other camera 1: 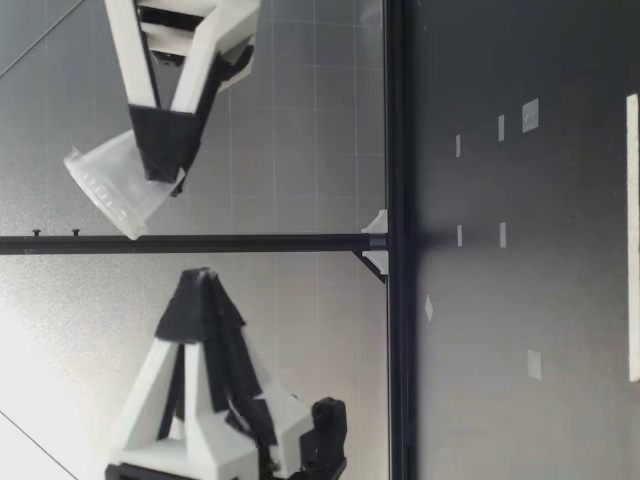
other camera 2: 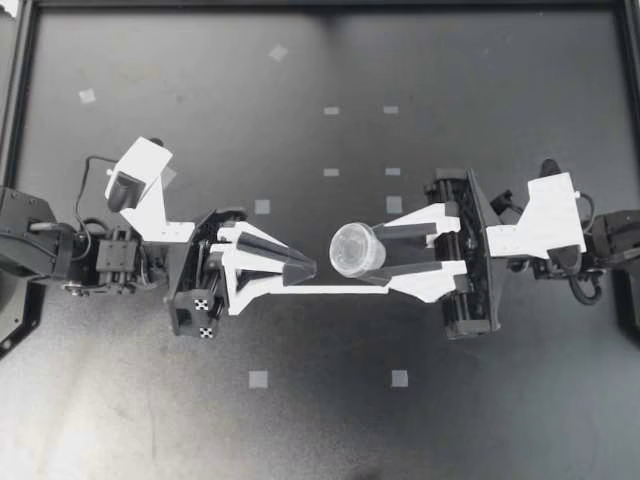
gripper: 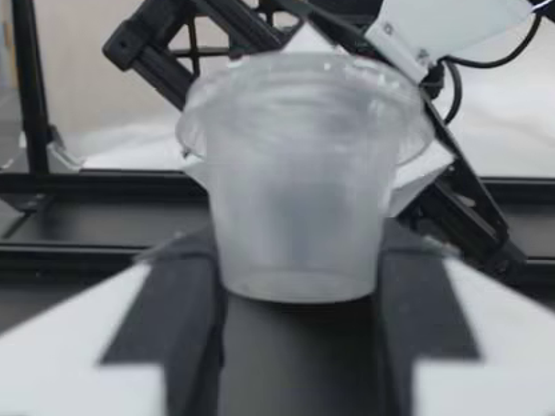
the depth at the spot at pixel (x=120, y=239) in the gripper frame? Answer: 28.8 inches
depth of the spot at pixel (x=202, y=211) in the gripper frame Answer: 31.1 inches
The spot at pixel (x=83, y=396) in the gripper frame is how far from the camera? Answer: 2.7 inches
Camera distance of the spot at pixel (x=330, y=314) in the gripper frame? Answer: 23.5 inches
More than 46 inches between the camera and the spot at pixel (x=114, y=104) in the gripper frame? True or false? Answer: false
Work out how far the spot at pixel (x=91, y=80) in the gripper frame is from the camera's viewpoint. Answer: 34.2 inches
